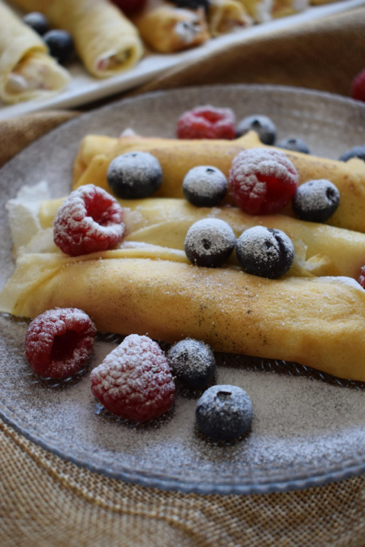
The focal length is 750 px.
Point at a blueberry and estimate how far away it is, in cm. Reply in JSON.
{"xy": [224, 412], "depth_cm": 18.1}
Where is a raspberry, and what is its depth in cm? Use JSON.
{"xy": [134, 380], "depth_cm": 18.4}
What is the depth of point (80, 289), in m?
0.21
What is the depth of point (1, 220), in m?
0.24
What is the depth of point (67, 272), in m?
0.22
